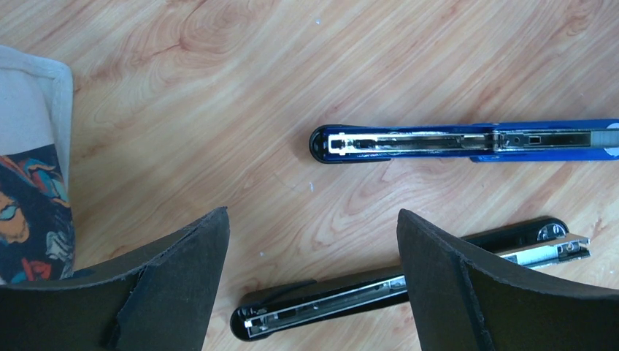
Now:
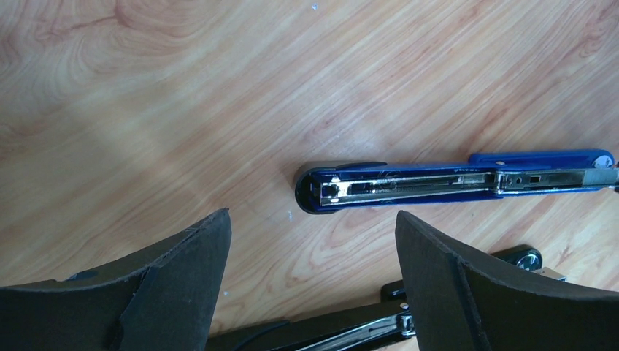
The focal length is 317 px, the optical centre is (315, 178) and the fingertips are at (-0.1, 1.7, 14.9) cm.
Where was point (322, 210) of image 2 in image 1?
[332, 159]
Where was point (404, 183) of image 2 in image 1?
[404, 140]
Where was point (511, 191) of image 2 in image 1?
[509, 149]
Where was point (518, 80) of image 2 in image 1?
[507, 61]
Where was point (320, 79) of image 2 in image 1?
[326, 74]
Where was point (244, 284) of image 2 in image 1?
[277, 246]
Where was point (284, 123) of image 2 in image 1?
[301, 110]
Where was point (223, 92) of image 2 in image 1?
[253, 90]
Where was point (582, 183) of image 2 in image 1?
[590, 144]
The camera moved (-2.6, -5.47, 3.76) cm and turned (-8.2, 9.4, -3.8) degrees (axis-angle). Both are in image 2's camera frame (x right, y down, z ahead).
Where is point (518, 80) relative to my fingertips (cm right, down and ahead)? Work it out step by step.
Match in image 1: (507, 61)
Lens distortion: small
With the camera's turn undone = (507, 61) rotated by (8.2, -9.4, 3.8) degrees = (459, 30)
Parallax in x = 459 - 518 = -59 px
Pixels from centre = 459 - 315 = 144 px
Depth = (focal length * move right - pixels from centre * move ahead) / parallax = (317 * (-2.6) - 144 * 3.76) / (-59) = (-824.2 - 541.44) / (-59) = -1365.64 / (-59) = 23.1 cm
Right of the camera ≈ 15.1 cm
Down from the camera ≈ -7.3 cm
From the fingertips = (right, down, depth) - fingertips = (15.1, -7.3, 23.1) - (-0.1, 1.7, 14.9) = (15.2, -9.0, 8.2) cm
Would closing now pinch that exact spot? no
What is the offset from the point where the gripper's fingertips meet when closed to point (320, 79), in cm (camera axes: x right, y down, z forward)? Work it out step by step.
Match in image 1: (326, 74)
Lens distortion: small
With the camera's turn undone = (326, 74) rotated by (8.2, -9.4, 3.8) degrees = (282, 19)
Parallax in y = 19 - 79 = -60 px
Pixels from centre = 19 - 178 = -159 px
Depth = (focal length * move down - pixels from centre * move ahead) / parallax = (317 * (-5.47) - (-159) * 3.76) / (-60) = (-1733.99 - (-597.84)) / (-60) = -1136.15 / (-60) = 18.9 cm
Right of the camera = (x - centre x) * depth / focal length = (320 - 315) * 18.9 / 317 = 0.3 cm
Down from the camera = (y - centre y) * depth / focal length = (79 - 178) * 18.9 / 317 = -5.9 cm
From the fingertips = (right, down, depth) - fingertips = (0.3, -5.9, 18.9) - (-0.1, 1.7, 14.9) = (0.4, -7.6, 4.0) cm
Would closing now pinch that exact spot? no
